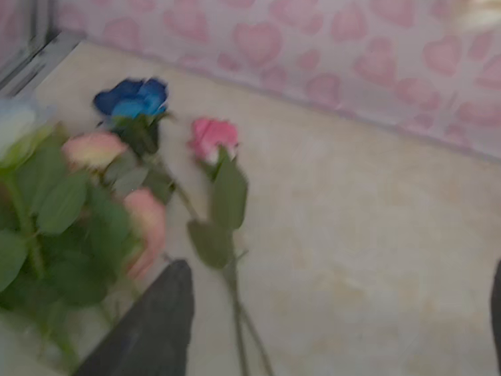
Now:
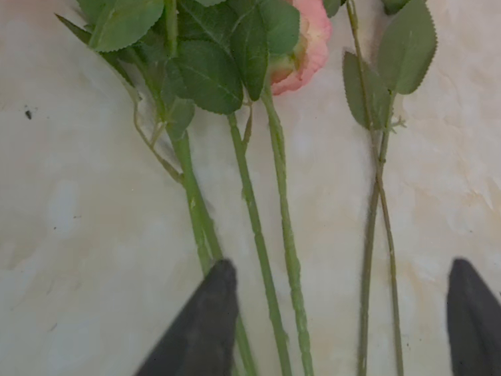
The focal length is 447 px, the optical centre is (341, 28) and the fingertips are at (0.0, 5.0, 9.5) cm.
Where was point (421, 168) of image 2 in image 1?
[270, 277]
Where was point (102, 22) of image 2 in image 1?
out of view
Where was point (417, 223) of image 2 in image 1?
[279, 317]
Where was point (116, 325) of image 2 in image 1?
out of view
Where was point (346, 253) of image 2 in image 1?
[226, 366]
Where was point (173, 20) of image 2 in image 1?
[37, 255]
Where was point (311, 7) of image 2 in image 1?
[141, 200]
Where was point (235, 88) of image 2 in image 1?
[99, 281]
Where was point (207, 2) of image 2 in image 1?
[59, 230]
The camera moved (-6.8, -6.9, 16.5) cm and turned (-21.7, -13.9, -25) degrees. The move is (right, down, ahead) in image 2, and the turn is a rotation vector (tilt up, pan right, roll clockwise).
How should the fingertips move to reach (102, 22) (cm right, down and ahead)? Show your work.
Match in image 1: out of view, so can't triangulate
Depth: about 22.1 cm
Right of the camera = (x - centre x) * depth / focal length = (102 - 341) * 22.1 / 447 = -11.8 cm
Down from the camera = (y - centre y) * depth / focal length = (22 - 28) * 22.1 / 447 = -0.3 cm
From the fingertips = (right, down, depth) - fingertips = (-11.8, -0.3, 22.1) - (0.0, 5.0, 9.5) = (-11.8, -5.3, 12.6) cm
If I closed now, would that point be between the fingertips? no
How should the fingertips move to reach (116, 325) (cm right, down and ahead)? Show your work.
Match in image 1: out of view, so can't triangulate
Depth: about 21.7 cm
Right of the camera: about -10.9 cm
Down from the camera: about 13.5 cm
From the fingertips = (right, down, depth) - fingertips = (-10.9, 13.5, 21.7) - (0.0, 5.0, 9.5) = (-10.9, 8.5, 12.2) cm
If I closed now, would that point be between the fingertips? no
